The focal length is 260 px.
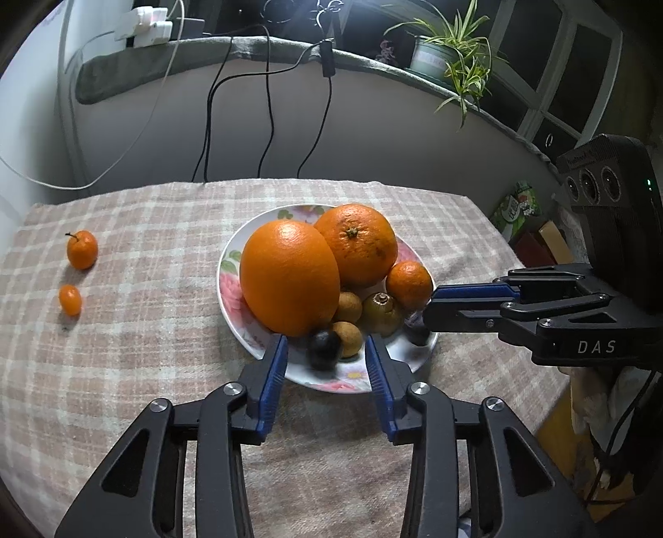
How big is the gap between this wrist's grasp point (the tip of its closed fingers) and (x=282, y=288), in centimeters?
3.7

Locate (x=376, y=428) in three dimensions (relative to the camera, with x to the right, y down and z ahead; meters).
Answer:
(0.034, 0.105, 0.148)

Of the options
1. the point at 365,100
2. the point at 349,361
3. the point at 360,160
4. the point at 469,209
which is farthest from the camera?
the point at 360,160

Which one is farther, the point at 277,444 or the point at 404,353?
the point at 404,353

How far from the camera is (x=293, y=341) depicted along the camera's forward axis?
164 mm

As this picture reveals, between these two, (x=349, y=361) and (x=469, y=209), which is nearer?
(x=349, y=361)

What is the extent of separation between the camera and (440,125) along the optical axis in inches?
17.54

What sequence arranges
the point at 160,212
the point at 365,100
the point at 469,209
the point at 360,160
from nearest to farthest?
the point at 160,212, the point at 365,100, the point at 469,209, the point at 360,160

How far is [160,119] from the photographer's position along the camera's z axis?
29.6 cm

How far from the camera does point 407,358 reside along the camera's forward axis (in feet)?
0.533

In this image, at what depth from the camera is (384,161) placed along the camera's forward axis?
496 millimetres

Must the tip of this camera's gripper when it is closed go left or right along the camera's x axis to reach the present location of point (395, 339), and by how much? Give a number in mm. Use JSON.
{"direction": "right", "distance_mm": 51}

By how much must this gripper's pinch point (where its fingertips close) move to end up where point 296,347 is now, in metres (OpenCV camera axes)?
(-0.020, 0.013, 0.030)

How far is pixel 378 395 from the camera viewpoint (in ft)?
0.268

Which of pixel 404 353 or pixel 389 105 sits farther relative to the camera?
pixel 389 105

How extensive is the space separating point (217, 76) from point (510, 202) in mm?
883

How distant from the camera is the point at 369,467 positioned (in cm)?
12.9

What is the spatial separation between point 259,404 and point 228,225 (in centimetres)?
20.9

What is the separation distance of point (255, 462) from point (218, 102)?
456 millimetres

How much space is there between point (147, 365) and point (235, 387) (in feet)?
0.371

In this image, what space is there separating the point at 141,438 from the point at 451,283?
0.982 ft

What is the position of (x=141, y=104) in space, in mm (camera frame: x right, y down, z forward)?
(-300, -276, 261)

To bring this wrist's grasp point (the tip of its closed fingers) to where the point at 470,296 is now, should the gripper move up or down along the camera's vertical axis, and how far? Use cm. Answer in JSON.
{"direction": "up", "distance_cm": 2.1}

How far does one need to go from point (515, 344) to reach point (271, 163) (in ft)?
1.509

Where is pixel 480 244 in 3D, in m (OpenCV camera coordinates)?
(0.242, -0.047, 0.348)

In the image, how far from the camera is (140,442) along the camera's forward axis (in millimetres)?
49

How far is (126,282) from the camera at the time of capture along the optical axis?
17.2 centimetres
